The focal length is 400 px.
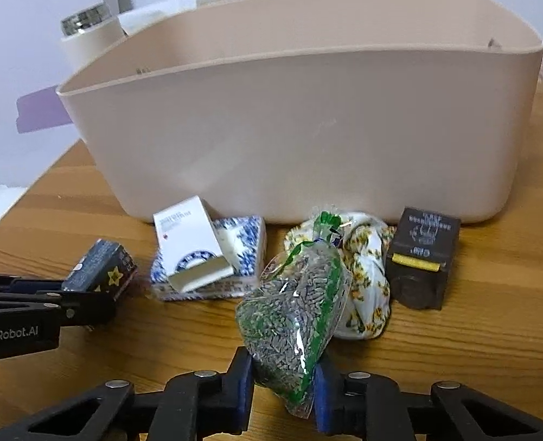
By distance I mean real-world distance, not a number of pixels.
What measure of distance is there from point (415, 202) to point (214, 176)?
11.6cm

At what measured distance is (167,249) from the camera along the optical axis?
0.697 ft

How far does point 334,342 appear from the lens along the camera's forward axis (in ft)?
0.637

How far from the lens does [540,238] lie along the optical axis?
21.7cm

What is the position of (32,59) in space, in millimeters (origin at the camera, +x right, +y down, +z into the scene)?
(-525, -368, 730)

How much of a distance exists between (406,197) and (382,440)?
170 millimetres

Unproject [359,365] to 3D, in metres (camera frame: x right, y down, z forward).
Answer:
(0.042, 0.069, 0.181)

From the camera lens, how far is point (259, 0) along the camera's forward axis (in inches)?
13.36

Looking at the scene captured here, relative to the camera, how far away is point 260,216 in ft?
0.817

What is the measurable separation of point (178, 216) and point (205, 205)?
0.98 inches

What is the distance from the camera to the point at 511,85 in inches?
6.28

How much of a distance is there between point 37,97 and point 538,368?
979 millimetres

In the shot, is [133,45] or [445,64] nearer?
[445,64]

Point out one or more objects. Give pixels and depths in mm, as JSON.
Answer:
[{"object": "black box", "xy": [422, 263], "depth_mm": 180}, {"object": "floral cloth", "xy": [368, 275], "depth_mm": 193}]

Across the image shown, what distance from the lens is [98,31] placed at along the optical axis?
1.141 feet

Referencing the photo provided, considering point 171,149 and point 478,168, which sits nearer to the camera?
point 478,168

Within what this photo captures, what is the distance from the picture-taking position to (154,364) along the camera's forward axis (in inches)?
8.00

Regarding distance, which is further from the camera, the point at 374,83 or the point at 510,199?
the point at 510,199
